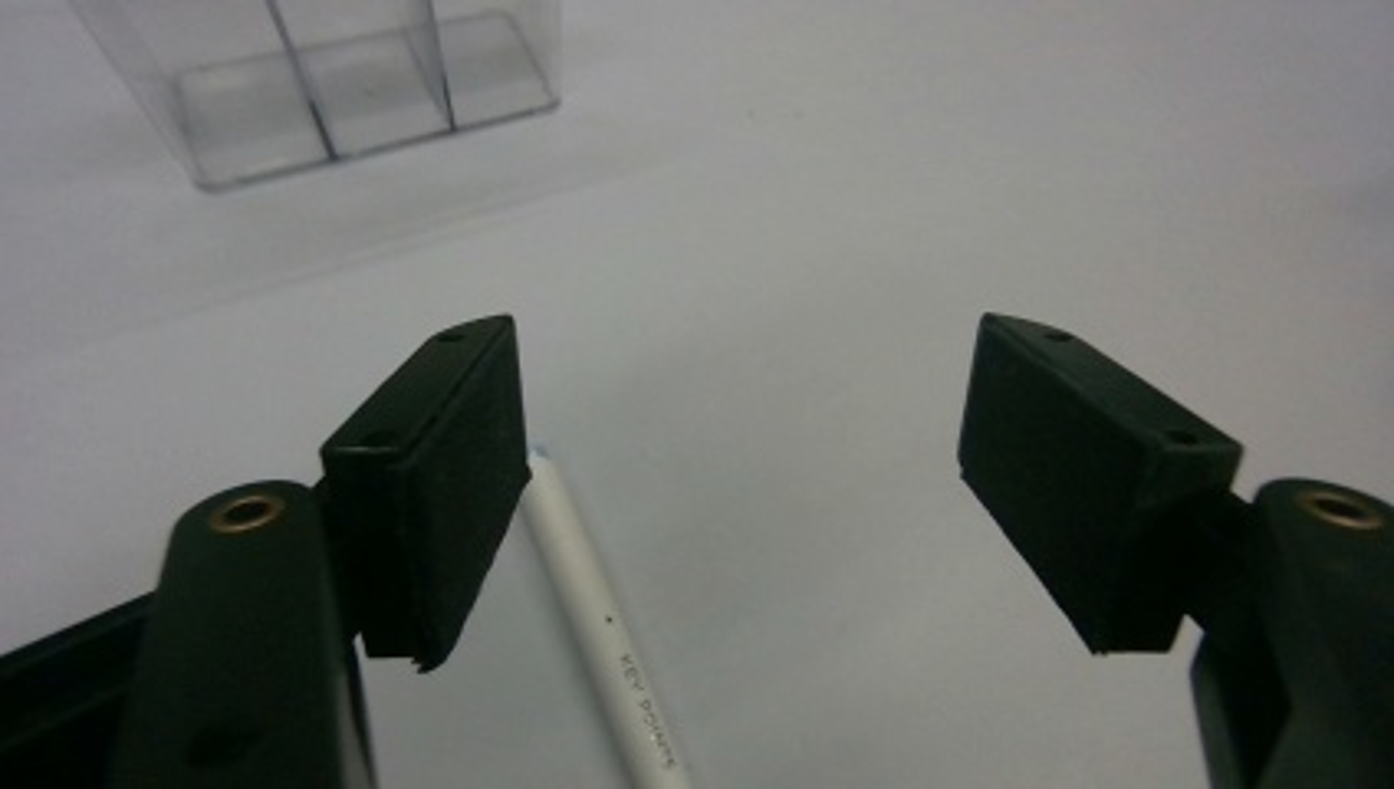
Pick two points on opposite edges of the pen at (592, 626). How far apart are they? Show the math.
Physical span ≈ 1.4 cm
Opposite edges: (572, 635), (621, 615)
Apparent span = √((621 − 572)² + (635 − 615)²) = 53 px
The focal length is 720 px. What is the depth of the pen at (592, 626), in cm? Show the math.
Depth = focal length × physical span ÷ apparent span = 720 × 1.4 ÷ 53 = 19.0 cm
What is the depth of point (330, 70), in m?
0.219
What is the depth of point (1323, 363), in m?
0.271
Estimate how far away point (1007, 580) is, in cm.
21.5
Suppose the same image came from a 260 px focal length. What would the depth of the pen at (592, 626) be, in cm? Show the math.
Depth = focal length × physical span ÷ apparent span = 260 × 1.4 ÷ 53 = 6.9 cm
